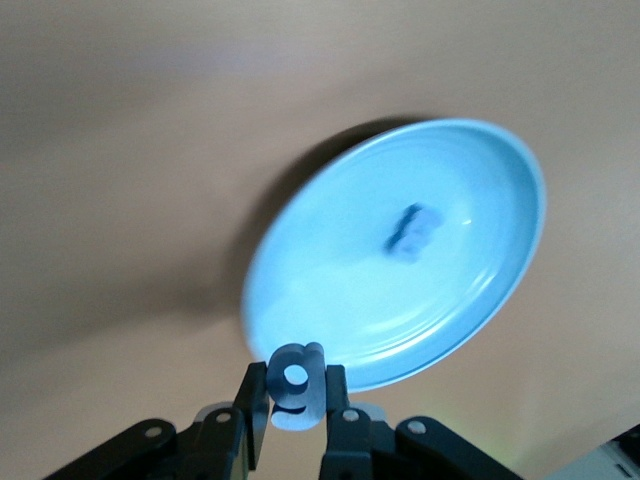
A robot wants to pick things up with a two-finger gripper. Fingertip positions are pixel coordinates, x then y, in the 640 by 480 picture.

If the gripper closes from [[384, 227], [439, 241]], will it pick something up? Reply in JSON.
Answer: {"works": true}

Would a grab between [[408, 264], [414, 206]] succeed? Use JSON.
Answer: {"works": false, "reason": "slips"}

